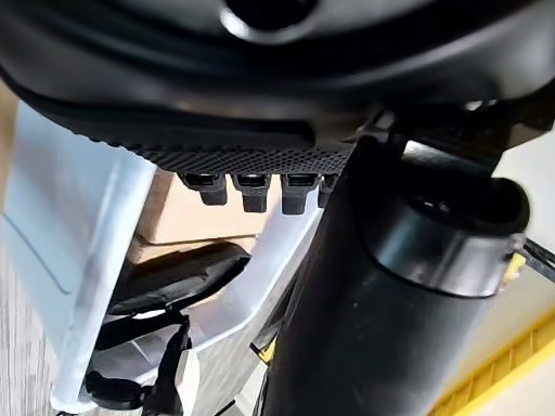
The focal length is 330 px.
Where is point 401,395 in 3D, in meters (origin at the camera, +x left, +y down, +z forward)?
(-0.024, 0.036, 0.060)

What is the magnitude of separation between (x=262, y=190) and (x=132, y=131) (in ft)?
0.23

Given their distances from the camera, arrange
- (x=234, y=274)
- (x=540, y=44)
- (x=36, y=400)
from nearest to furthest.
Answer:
(x=540, y=44)
(x=234, y=274)
(x=36, y=400)

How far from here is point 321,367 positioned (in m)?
0.06

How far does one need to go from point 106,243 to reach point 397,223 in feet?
0.97

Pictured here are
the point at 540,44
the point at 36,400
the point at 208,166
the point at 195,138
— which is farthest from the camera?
the point at 36,400

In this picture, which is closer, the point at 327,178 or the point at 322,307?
the point at 322,307

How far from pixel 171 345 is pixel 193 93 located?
0.44 meters

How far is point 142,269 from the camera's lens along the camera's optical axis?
42.6cm

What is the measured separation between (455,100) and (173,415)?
41.0 cm

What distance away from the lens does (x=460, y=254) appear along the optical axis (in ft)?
0.16

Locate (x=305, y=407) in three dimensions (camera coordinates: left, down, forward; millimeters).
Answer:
(-6, 43, 67)

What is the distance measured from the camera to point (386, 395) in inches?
2.38

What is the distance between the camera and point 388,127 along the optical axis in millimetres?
57

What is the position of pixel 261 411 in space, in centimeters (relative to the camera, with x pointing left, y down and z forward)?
(0.4, 5.2, 8.1)

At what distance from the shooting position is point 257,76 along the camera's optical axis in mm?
51

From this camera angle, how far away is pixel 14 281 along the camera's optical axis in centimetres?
71.2

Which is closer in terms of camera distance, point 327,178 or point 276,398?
point 276,398

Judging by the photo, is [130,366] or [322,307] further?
[130,366]

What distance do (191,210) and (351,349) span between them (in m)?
0.38

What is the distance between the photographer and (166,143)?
7.0 cm

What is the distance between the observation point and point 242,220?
50.6 cm

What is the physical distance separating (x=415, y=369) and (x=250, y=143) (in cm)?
5.3
